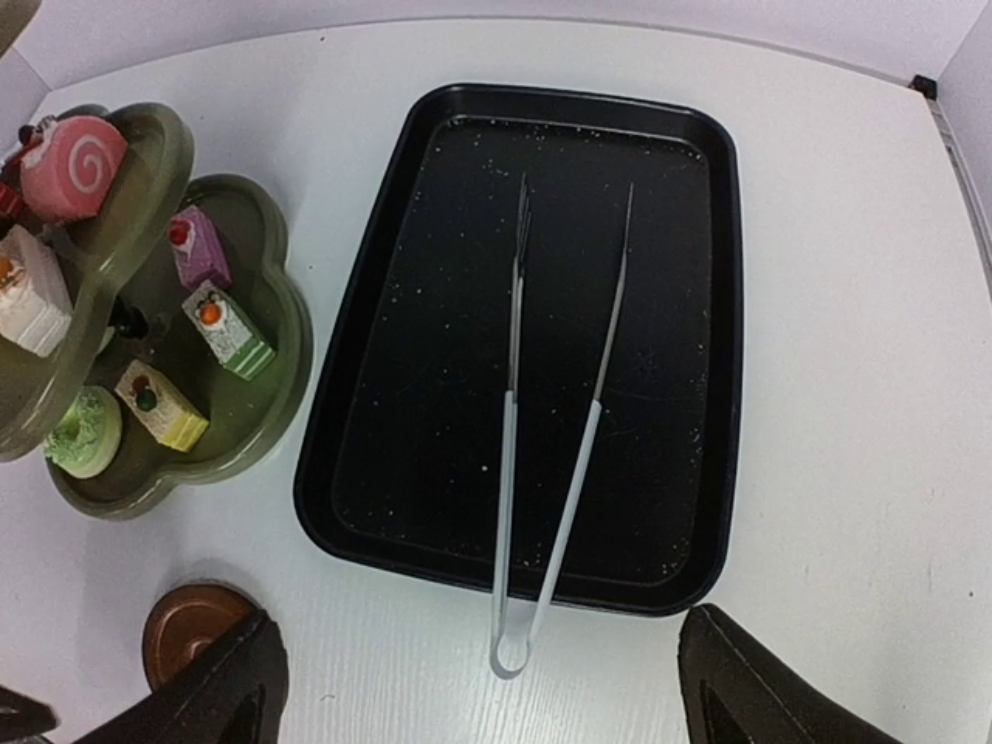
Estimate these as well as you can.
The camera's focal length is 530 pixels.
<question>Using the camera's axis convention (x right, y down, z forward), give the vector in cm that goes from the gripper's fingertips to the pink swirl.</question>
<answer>(-21.2, -16.0, 11.1)</answer>
